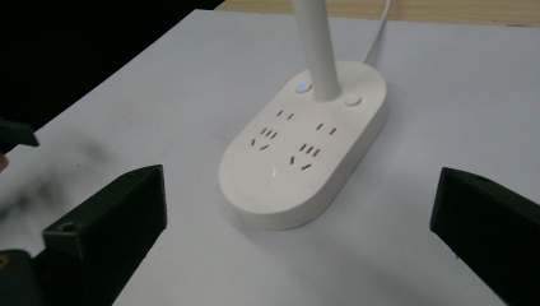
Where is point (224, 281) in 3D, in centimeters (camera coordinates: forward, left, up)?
(20.6, 3.3, -9.6)

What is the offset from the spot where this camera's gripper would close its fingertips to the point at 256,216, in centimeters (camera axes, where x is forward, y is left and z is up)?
(8.9, 1.8, -3.9)

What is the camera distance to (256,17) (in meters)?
0.467

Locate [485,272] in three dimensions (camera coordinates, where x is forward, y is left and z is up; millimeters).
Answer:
(73, -58, -32)

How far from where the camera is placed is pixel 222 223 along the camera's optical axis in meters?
0.237

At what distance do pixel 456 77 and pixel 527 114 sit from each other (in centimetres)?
6.5

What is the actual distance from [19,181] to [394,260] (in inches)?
19.25

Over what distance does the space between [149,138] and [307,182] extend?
0.240 m

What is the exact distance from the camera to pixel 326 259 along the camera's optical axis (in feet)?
0.625

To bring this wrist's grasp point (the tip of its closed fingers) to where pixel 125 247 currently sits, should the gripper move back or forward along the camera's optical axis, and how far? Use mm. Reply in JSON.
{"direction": "back", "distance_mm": 42}

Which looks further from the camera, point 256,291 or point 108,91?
point 108,91

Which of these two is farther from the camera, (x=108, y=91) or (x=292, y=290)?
(x=108, y=91)

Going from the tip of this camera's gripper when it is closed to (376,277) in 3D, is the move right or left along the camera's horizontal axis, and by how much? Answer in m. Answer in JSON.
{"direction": "right", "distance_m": 0.059}

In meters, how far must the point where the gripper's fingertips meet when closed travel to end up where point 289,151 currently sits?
0.111

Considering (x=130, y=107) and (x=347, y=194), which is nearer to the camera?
(x=347, y=194)

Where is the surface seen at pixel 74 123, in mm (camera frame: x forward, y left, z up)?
(448, 318, 49)

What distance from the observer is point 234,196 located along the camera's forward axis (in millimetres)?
212

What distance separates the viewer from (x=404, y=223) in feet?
0.618

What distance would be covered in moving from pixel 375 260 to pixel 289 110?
0.459 ft

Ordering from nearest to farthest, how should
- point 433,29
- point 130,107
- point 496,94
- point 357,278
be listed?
point 357,278, point 496,94, point 433,29, point 130,107

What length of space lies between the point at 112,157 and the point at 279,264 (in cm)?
27.1

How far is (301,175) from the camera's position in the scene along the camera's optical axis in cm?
20.5

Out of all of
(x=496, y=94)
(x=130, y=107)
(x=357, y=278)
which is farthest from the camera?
(x=130, y=107)

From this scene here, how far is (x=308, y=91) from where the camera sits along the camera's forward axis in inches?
10.23

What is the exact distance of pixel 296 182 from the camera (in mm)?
202

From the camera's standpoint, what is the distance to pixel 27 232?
318 millimetres

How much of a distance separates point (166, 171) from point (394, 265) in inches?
9.34
